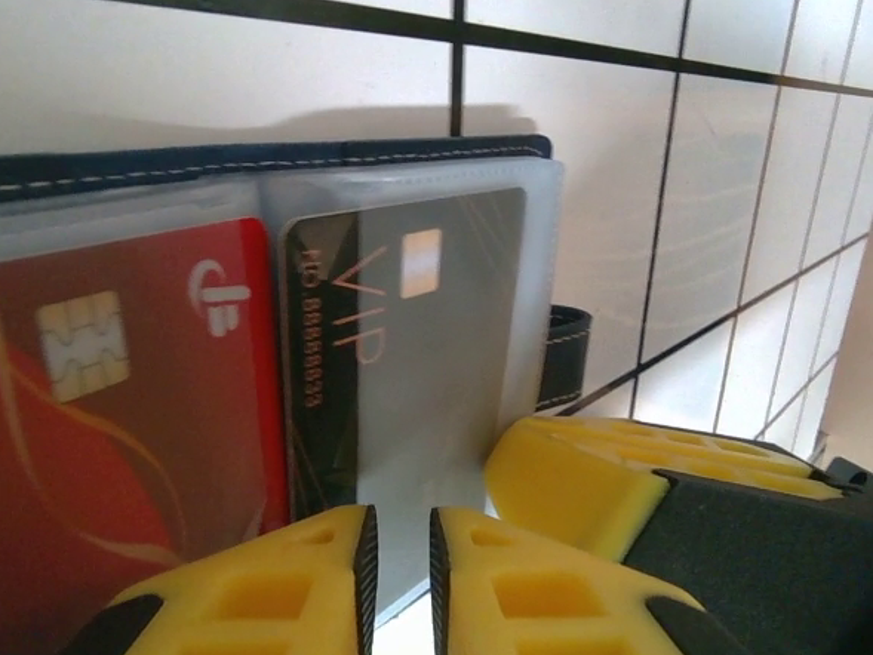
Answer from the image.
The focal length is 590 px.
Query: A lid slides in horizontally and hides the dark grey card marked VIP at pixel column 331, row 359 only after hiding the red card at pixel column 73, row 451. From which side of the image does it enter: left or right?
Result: left
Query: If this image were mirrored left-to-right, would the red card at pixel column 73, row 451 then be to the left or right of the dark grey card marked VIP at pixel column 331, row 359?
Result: right
